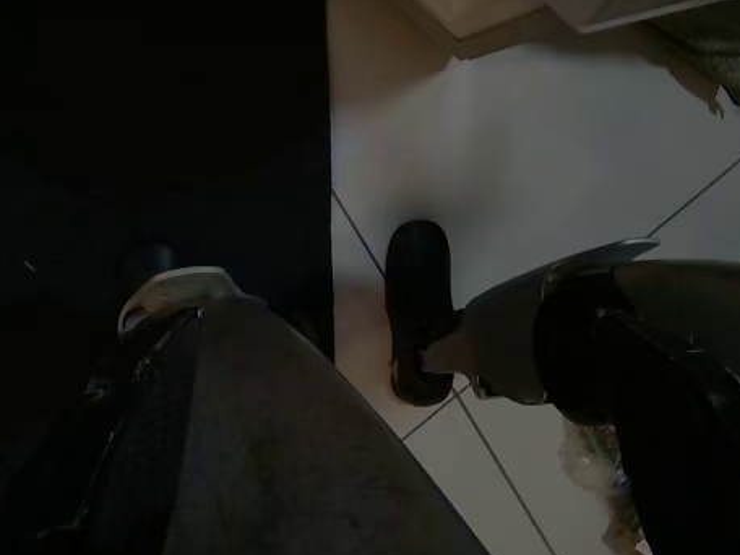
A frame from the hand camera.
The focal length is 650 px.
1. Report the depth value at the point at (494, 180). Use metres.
0.725 metres or so.
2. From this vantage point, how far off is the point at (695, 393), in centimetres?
Close to 8.3 centimetres.
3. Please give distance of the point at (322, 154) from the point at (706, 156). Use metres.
~0.495 metres
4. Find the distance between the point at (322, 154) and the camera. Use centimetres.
Its depth is about 65.7 centimetres.
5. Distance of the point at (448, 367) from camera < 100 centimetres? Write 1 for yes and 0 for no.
1
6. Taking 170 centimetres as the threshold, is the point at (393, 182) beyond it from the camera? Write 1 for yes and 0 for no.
0
